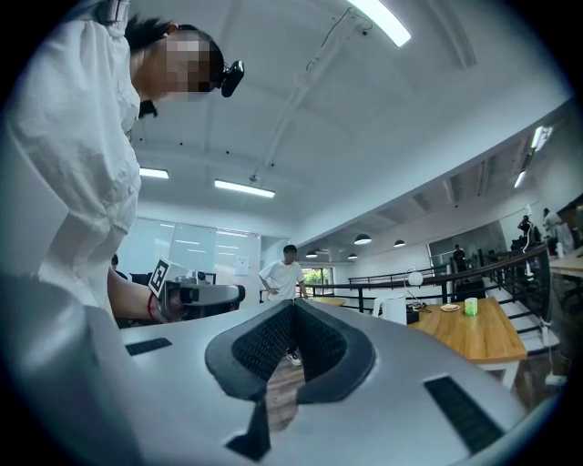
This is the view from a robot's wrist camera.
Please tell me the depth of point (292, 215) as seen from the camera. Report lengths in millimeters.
4450 millimeters

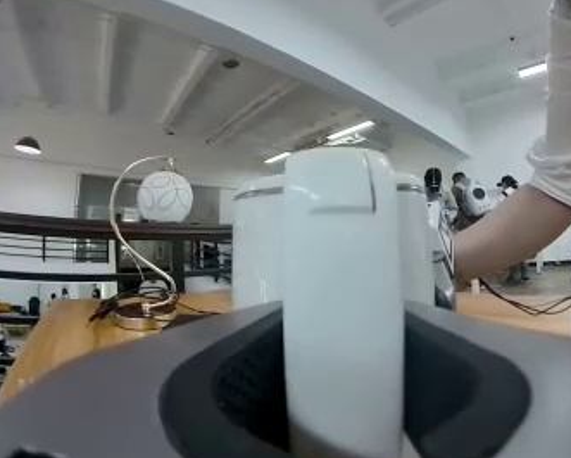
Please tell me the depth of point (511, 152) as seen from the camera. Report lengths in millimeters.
3356 millimeters

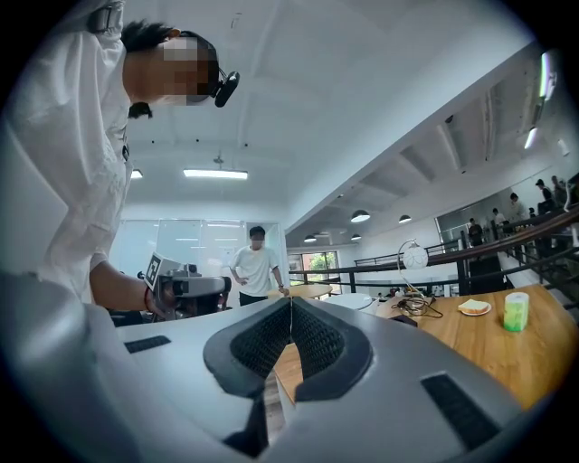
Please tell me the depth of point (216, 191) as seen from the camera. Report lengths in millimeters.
3395 millimeters

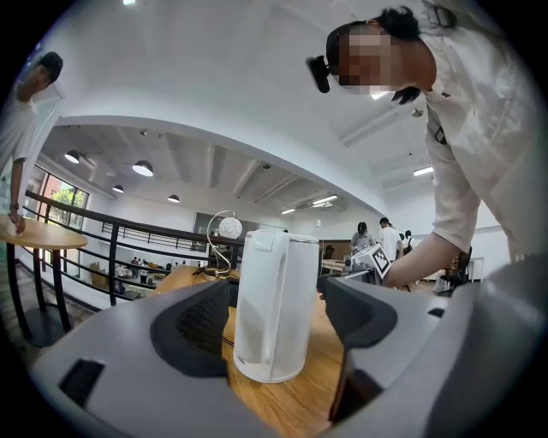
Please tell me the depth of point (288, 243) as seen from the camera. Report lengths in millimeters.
164 millimeters

